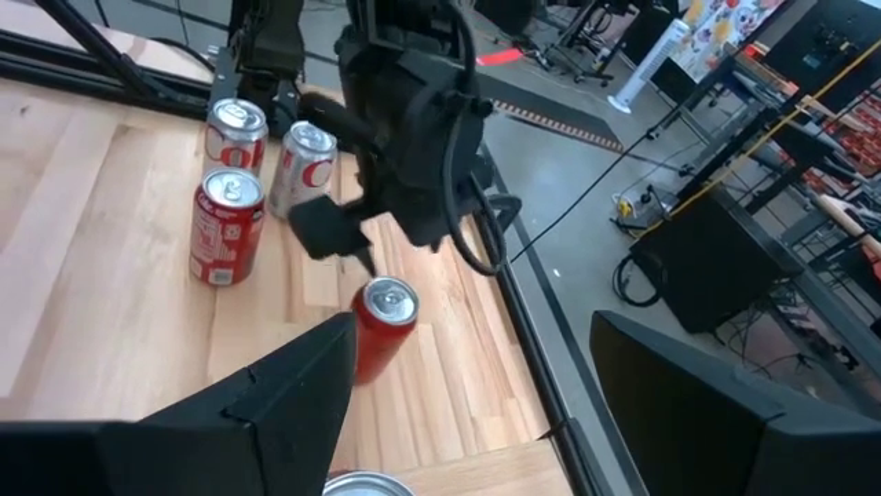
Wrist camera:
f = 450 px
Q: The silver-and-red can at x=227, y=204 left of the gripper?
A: Yep.
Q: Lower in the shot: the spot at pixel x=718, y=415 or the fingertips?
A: The spot at pixel x=718, y=415.
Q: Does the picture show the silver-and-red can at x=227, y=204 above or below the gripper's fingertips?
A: Above.
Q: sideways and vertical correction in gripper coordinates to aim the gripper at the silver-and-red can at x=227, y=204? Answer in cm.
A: 20.2 centimetres to the left, then 4.7 centimetres down.
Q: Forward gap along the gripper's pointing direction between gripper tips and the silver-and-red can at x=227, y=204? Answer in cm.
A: 29.9 centimetres.
